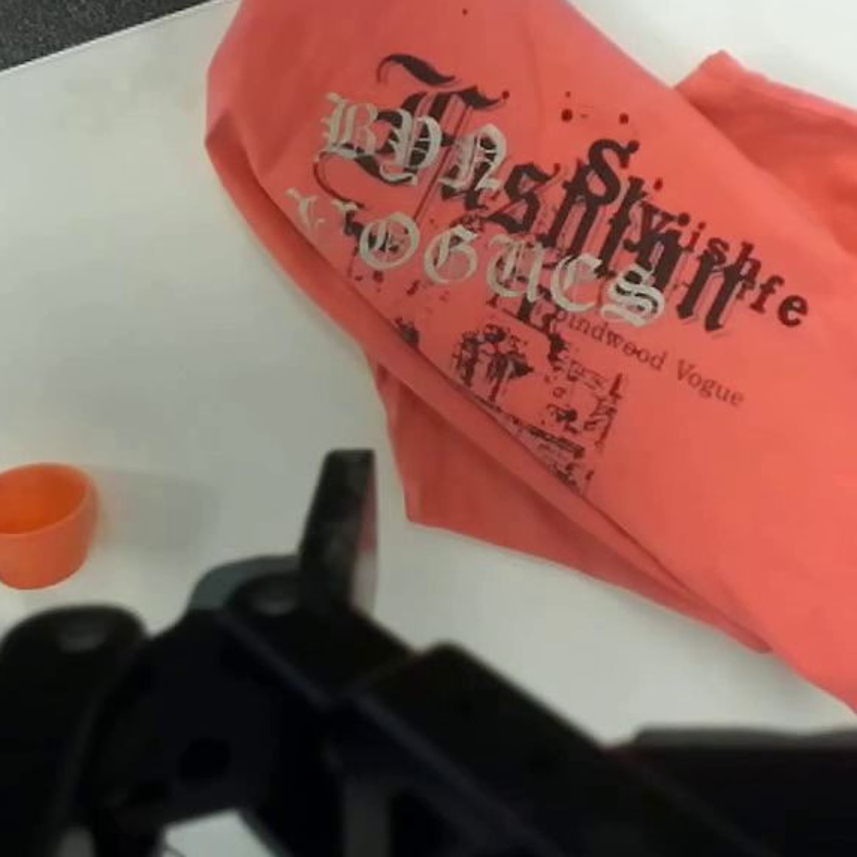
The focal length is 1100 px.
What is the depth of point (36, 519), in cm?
54.3
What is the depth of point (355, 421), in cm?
54.0
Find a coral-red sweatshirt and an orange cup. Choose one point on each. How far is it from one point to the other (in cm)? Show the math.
Coral-red sweatshirt: at (809, 449), depth: about 45.8 cm
Orange cup: at (32, 527), depth: about 54.0 cm
Difference in the image plane: about 35.9 cm
Depth difference = 54.0 - 45.8 = 8.2 cm
Straight-line distance = sqrt(difference in the image plane^2 + depth difference^2) = sqrt(35.9^2 + 8.2^2) = 36.8 cm
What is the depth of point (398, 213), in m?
0.452
